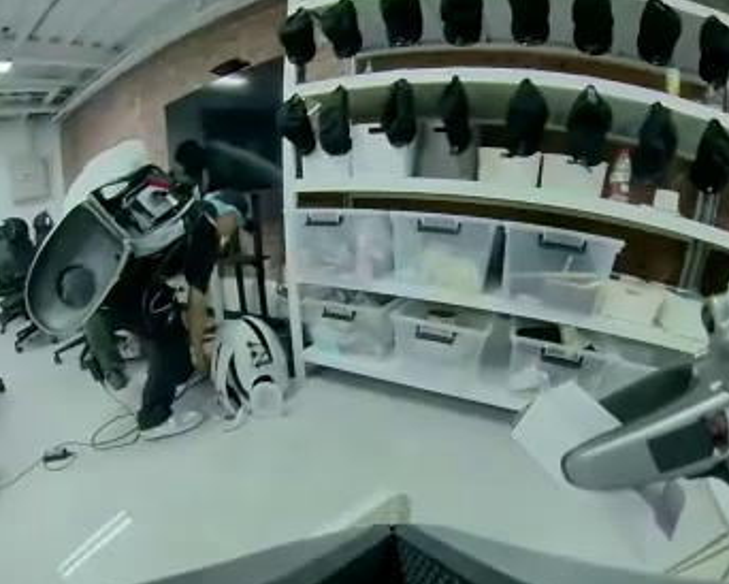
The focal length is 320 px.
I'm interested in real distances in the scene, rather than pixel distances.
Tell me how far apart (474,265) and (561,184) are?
46.0cm

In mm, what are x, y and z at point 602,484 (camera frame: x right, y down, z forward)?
(131, 99, 128)

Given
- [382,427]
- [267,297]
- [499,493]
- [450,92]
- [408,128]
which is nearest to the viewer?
[499,493]

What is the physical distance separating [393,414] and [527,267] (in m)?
0.868

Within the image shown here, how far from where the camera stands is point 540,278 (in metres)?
1.102

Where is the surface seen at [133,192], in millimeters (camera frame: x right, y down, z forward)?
(-877, -413, 1114)

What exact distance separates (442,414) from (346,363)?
1.764 ft

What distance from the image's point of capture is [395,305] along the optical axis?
1452mm

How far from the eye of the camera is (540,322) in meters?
1.329

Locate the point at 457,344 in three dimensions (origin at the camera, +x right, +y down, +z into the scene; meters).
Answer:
(0.379, 0.207, 1.266)

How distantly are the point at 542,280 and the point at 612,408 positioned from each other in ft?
3.363

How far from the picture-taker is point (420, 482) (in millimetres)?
1001

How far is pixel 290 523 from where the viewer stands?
825 millimetres

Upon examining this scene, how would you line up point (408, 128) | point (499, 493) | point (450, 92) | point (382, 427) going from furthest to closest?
1. point (382, 427)
2. point (408, 128)
3. point (450, 92)
4. point (499, 493)

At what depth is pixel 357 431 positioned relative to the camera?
128.4 cm

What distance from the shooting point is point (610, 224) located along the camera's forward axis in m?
1.454

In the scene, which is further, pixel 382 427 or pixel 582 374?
pixel 382 427

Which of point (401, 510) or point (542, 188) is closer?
point (401, 510)

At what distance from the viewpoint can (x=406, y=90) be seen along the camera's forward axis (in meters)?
1.142

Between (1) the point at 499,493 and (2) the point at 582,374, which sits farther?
(2) the point at 582,374

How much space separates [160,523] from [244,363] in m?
0.730

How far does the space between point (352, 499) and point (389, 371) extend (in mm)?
664

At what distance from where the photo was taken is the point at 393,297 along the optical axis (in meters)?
1.504
